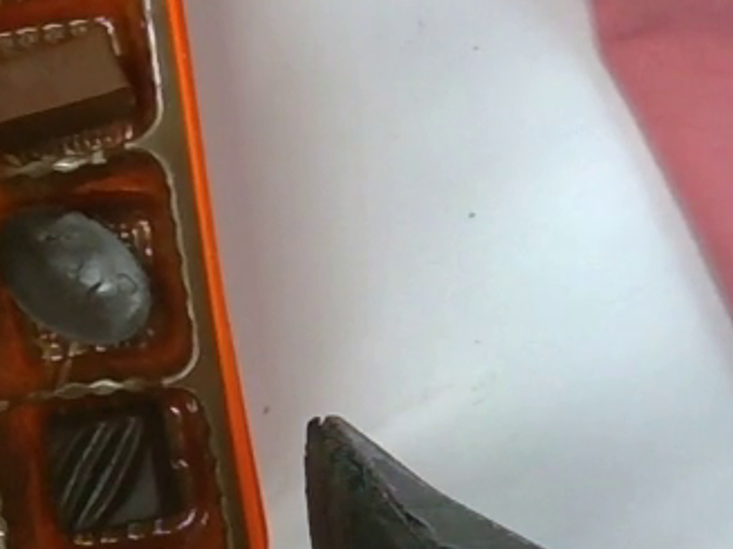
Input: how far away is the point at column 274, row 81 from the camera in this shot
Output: 22.7 centimetres.
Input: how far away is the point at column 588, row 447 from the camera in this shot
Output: 24.0 centimetres.
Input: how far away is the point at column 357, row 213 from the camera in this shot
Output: 23.0 centimetres.
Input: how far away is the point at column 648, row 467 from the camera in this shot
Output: 24.3 centimetres.
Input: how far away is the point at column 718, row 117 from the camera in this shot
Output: 23.8 centimetres.
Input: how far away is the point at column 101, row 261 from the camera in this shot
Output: 18.3 centimetres.
